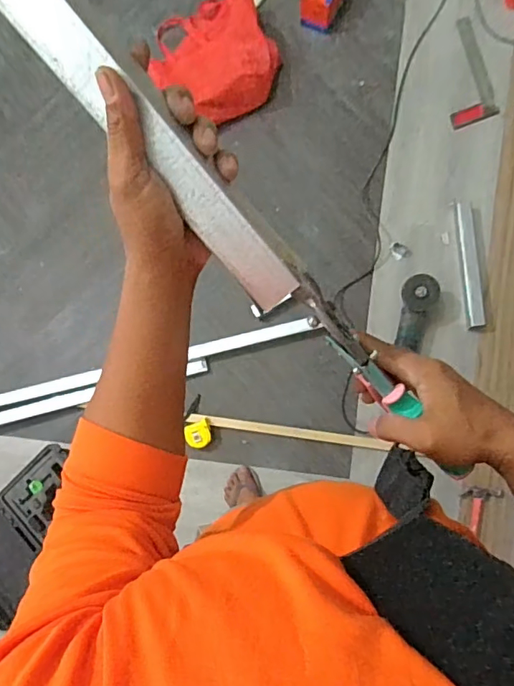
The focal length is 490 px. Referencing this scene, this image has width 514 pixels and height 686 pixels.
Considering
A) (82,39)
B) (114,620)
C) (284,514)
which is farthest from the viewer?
(284,514)

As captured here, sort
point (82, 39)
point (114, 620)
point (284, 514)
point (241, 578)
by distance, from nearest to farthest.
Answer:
1. point (114, 620)
2. point (241, 578)
3. point (82, 39)
4. point (284, 514)

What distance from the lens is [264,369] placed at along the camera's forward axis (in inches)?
57.71

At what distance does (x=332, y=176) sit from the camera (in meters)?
1.57

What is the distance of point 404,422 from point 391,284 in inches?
43.94

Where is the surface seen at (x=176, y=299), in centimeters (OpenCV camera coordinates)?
(-6.7, -2.7, 41.2)

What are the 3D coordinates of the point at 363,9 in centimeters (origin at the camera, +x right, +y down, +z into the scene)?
(28.2, -87.5, 167.1)

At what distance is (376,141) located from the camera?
62.06 inches

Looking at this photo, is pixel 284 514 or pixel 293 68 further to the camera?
pixel 293 68

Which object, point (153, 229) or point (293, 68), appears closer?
point (153, 229)

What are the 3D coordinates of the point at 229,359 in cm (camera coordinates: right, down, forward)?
(-9.0, 7.8, 149.2)

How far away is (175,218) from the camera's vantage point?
0.39m

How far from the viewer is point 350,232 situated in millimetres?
1545

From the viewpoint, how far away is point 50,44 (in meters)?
0.36

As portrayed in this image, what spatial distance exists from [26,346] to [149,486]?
1347 millimetres

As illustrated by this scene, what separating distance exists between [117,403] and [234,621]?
22.2cm

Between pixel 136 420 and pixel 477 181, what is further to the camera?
pixel 477 181

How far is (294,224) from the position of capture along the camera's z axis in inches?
61.87

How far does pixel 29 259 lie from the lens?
1.63 meters

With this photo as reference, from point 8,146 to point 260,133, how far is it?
0.80 meters

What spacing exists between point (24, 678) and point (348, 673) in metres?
0.15

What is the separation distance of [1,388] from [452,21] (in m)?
1.67

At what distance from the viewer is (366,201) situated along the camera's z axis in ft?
5.10
